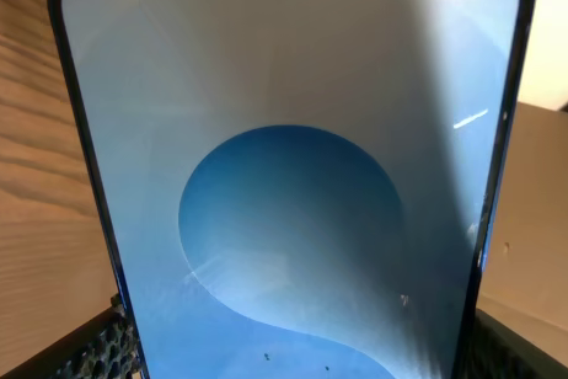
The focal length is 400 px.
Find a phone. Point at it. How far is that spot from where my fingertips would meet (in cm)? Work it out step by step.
Where the fingertips would meet: pixel (295, 330), depth ~ 9.5 cm
Phone: pixel (291, 94), depth ~ 6.9 cm
Ahead = object depth - fingertip depth = 6.9 - 9.5 = -2.6 cm
Right of the fingertips ~ 0.0 cm
Down from the fingertips ~ -5.0 cm
Total distance = sqrt(ahead**2 + right**2 + down**2) = sqrt((-2.6)**2 + 0.0**2 + (-5.0)**2) = 5.6 cm
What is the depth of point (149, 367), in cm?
9.4
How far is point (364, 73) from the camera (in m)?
0.066
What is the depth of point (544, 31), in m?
0.531
